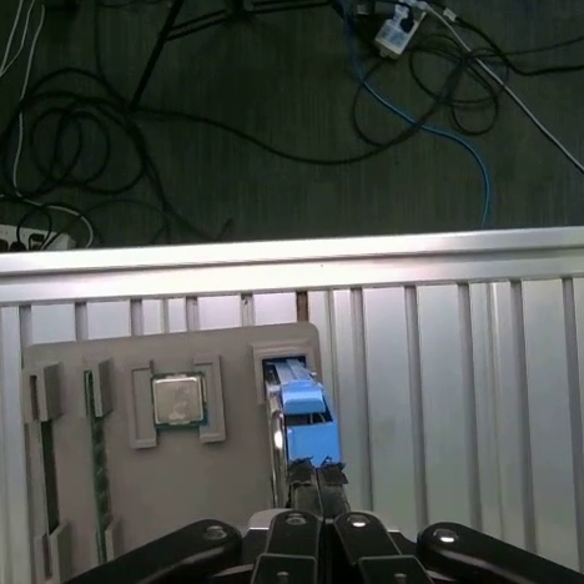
1. How much is the width of the processor at (176, 399)? I need it in centimetres. Digits only.
3.3
2. Which is nearer in depth, the slatted metal table at (524, 409) or the disk at (301, 407)?
disk
3. Quick one: depth of the grey parts tray at (235, 360)? I need it in centimetres. Digits only.
34.5
4. I need the actual distance from the grey parts tray at (235, 360) to the processor at (176, 399), not the on-screen one. I need it in centimetres. Digits only.
4.8
